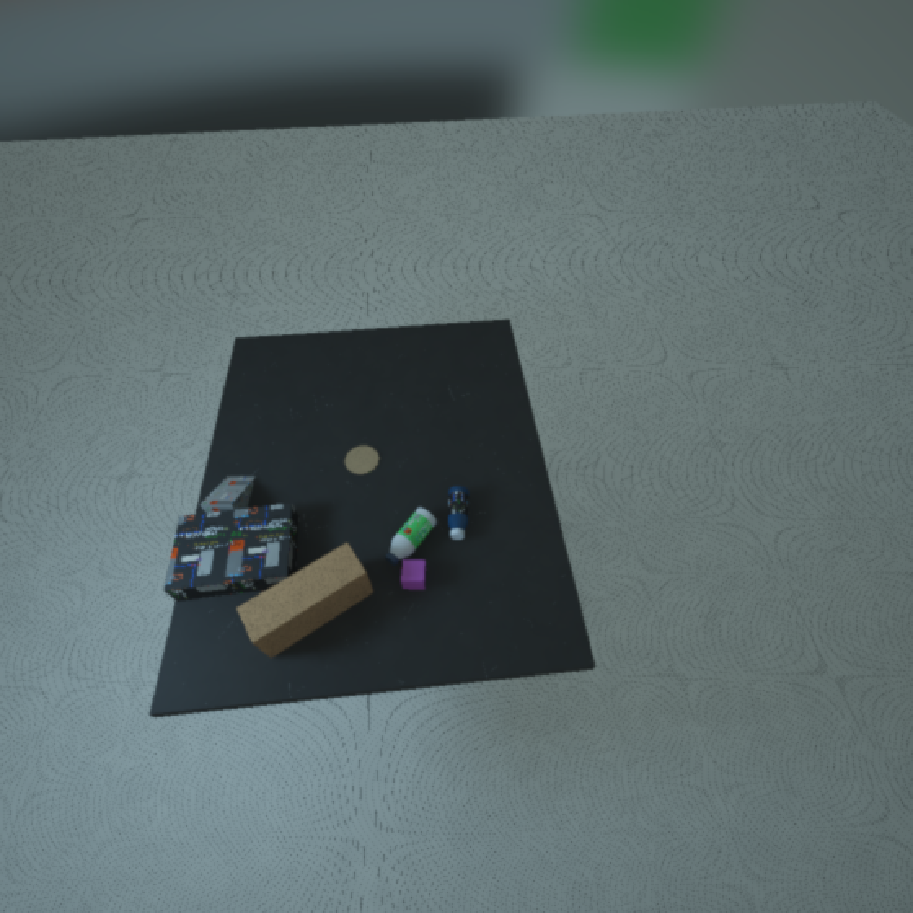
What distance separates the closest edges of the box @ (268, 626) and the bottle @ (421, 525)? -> 56 millimeters
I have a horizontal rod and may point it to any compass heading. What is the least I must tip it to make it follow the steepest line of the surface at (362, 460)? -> 0°
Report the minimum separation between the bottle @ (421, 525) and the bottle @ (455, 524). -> 26 millimeters
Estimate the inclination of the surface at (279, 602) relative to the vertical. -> 90°
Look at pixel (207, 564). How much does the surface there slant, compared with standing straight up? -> 90°
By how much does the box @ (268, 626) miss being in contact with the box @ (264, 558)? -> 30 millimeters
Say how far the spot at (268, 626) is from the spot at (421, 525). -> 364 millimeters
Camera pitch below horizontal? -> 55°
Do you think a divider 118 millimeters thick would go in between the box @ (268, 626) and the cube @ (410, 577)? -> no
